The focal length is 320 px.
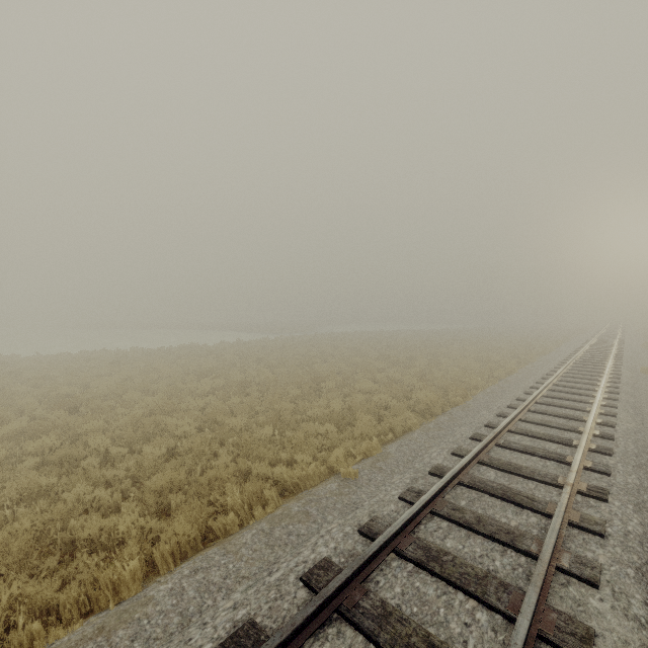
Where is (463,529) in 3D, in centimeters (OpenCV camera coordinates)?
(196, 289, 456)

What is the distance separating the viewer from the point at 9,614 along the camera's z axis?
3674 millimetres

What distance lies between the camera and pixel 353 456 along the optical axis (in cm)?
796

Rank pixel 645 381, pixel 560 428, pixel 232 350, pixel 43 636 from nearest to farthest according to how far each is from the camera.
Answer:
pixel 43 636
pixel 560 428
pixel 645 381
pixel 232 350

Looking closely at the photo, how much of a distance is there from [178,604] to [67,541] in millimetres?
2856

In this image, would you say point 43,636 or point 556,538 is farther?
point 556,538

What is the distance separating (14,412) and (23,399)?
0.69m

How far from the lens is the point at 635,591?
11.8 feet

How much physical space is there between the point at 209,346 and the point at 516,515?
82.2 ft

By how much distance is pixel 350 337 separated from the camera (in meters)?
34.3

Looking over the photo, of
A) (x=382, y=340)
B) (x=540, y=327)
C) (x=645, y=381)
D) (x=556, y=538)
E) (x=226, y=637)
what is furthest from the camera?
(x=540, y=327)

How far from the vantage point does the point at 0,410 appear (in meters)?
9.74

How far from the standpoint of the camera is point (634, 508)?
199 inches

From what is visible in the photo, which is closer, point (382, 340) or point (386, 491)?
point (386, 491)

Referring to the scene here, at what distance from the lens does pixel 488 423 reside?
27.8 ft

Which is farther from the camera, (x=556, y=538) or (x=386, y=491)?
(x=386, y=491)

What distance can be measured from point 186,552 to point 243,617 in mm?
1911

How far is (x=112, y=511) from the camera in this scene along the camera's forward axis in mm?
5898

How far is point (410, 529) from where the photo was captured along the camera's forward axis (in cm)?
445

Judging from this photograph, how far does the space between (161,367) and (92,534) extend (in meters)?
13.8
